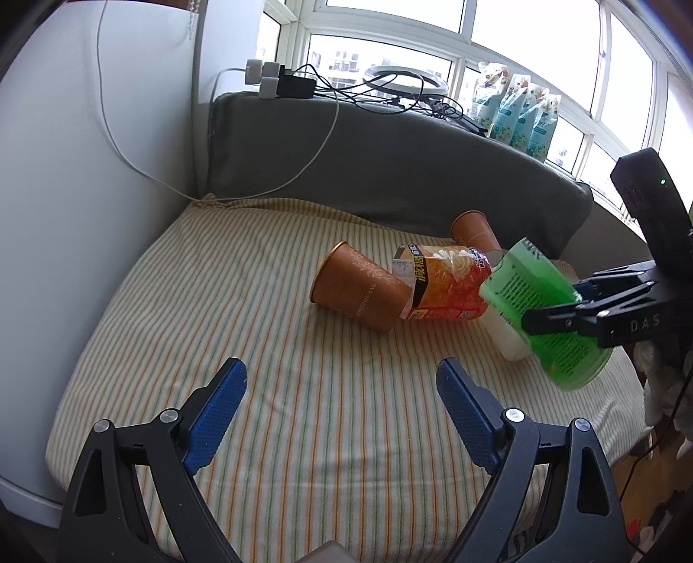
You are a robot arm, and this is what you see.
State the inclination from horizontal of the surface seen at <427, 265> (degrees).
Roughly 26 deg.
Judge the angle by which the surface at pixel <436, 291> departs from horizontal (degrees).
Roughly 62 deg.
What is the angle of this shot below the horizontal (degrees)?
Roughly 40 deg.
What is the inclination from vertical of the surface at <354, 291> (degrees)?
Roughly 33 deg.
